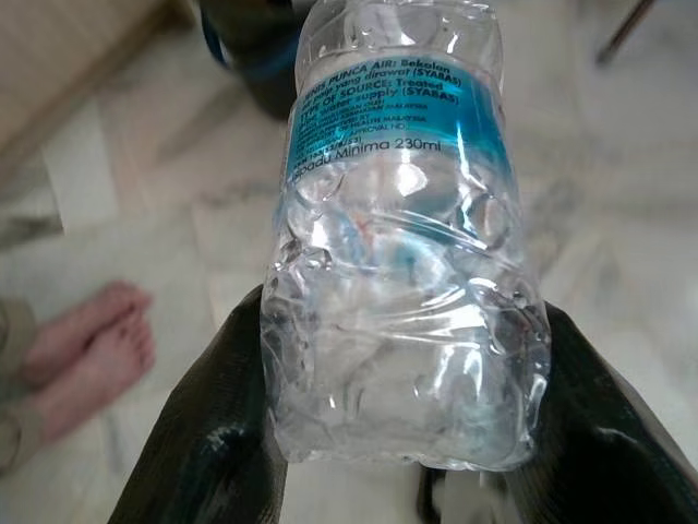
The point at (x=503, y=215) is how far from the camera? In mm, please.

72 millimetres from the camera.

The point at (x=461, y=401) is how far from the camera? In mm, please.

62 millimetres from the camera.

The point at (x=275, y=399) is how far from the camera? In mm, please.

68 millimetres from the camera.

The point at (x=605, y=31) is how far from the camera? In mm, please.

884 millimetres from the camera.

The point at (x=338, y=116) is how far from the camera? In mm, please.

81 millimetres from the camera.

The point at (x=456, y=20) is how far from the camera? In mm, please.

93 millimetres from the camera.

